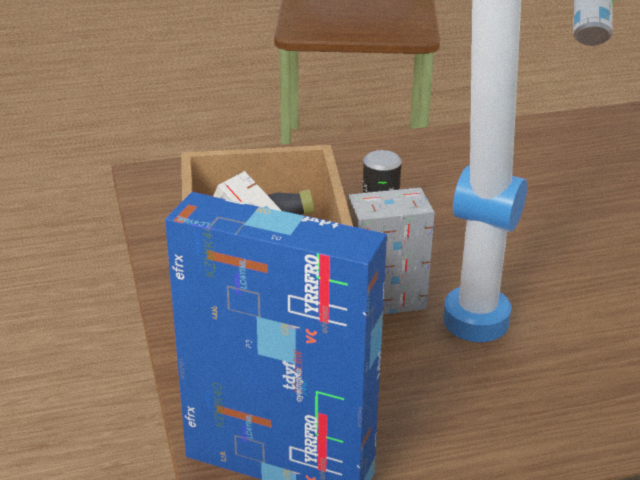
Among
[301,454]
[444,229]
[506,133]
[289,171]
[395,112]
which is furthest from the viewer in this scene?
[395,112]

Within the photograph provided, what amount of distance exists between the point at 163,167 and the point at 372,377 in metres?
0.772

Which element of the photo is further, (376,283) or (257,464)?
(257,464)

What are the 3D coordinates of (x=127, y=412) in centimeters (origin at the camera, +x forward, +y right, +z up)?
(220.9, -40.9, -36.7)

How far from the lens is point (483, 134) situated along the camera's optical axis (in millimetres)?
1151

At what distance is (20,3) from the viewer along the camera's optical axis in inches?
164.65

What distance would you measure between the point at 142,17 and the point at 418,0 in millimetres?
1481

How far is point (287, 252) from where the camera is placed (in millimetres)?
943

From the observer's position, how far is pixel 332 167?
134.8 centimetres

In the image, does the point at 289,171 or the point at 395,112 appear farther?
the point at 395,112

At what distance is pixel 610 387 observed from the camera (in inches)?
49.26

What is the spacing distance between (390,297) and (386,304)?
0.039ft

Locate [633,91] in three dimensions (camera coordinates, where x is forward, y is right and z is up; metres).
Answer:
(3.546, 1.070, 0.507)

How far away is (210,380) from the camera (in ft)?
3.508

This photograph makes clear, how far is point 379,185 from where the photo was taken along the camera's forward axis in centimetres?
143.8

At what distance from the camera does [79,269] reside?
104.14 inches

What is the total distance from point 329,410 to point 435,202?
0.640 meters
